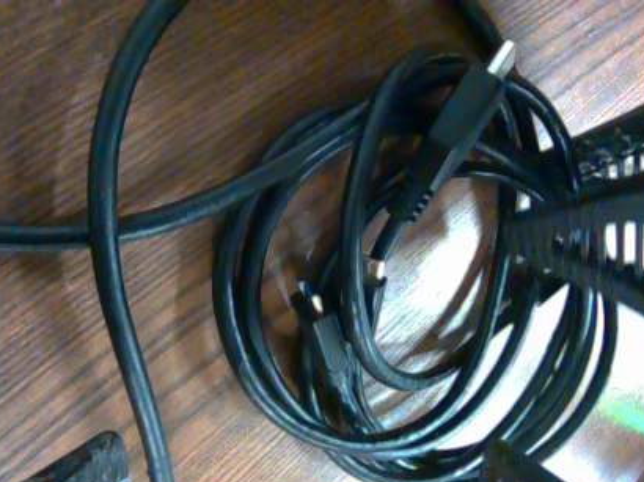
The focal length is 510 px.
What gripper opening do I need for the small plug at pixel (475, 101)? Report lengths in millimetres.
12 mm
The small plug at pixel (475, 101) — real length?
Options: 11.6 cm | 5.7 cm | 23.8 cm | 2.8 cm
5.7 cm
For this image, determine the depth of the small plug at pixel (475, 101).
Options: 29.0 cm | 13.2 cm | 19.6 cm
13.2 cm
